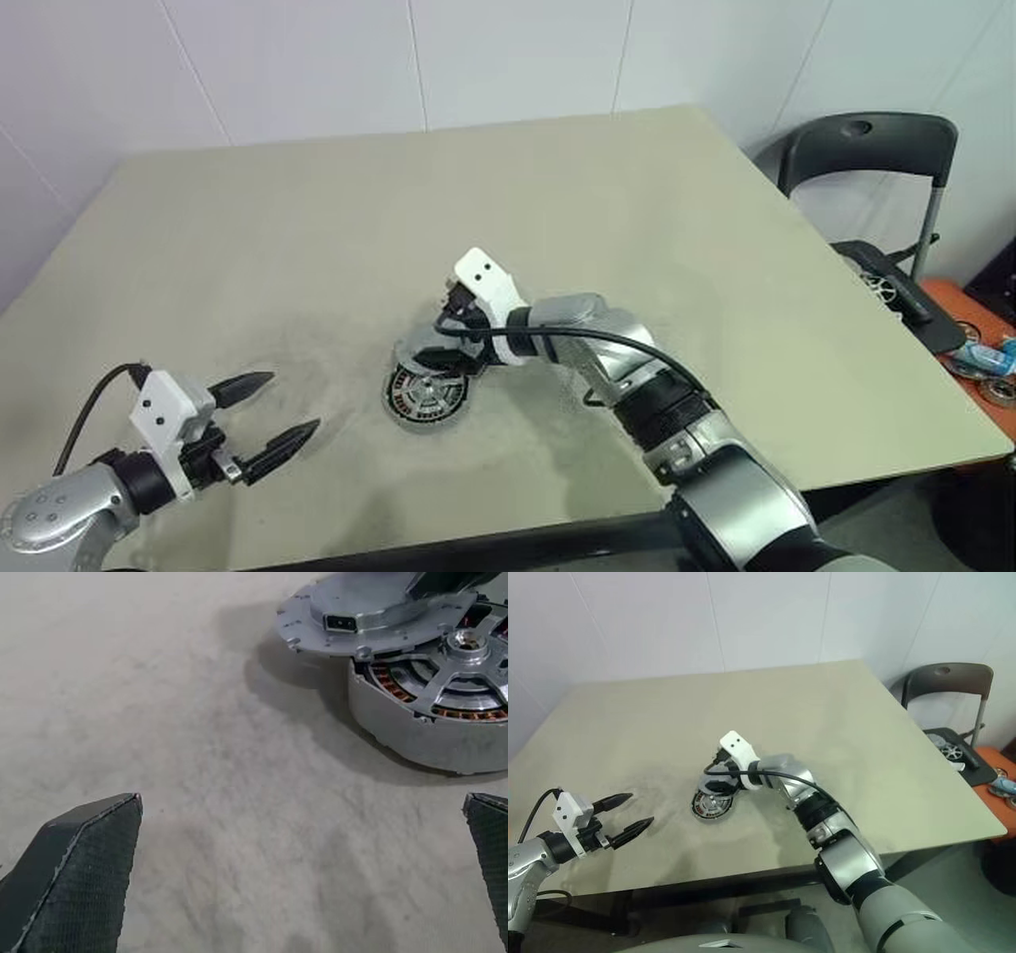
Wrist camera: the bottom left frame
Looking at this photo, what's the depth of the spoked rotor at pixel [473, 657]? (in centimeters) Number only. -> 16.0
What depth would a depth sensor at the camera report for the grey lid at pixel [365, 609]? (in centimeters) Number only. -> 17.1
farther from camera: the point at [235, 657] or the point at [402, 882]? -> point at [235, 657]
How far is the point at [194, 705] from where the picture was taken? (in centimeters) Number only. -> 20.2
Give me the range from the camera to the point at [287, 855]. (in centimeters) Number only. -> 14.5
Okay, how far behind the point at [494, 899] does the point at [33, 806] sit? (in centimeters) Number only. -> 8.1
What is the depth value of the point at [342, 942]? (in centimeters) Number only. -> 12.5
